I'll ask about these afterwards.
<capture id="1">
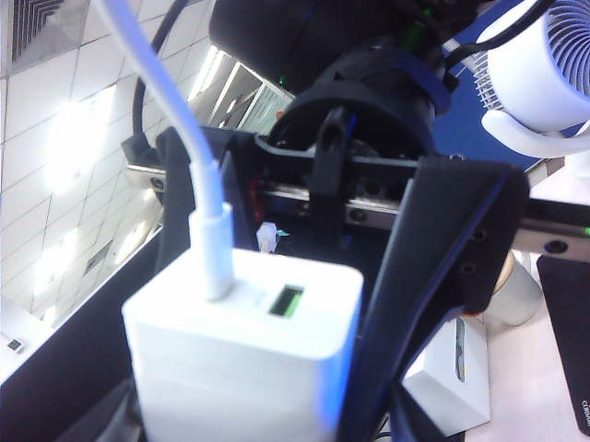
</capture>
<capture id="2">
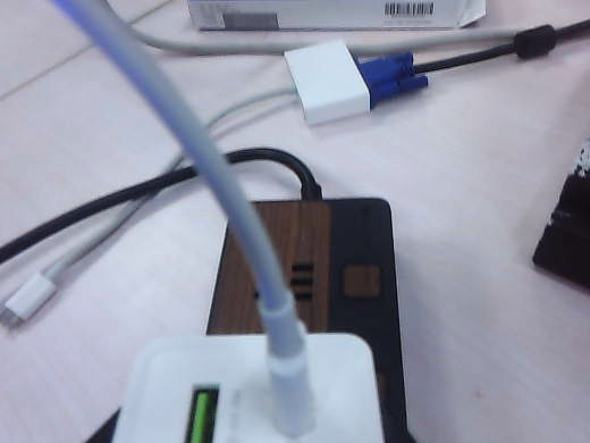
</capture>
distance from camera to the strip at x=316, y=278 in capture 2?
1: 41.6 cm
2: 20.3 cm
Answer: 2: 20.3 cm
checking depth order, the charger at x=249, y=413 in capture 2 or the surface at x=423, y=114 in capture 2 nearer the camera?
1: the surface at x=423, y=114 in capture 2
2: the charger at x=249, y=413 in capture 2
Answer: 2: the charger at x=249, y=413 in capture 2
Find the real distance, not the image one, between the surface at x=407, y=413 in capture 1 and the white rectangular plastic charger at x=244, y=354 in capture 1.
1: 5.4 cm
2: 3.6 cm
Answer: 2: 3.6 cm
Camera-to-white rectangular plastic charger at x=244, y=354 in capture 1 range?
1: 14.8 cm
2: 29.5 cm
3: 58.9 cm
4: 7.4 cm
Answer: 4: 7.4 cm
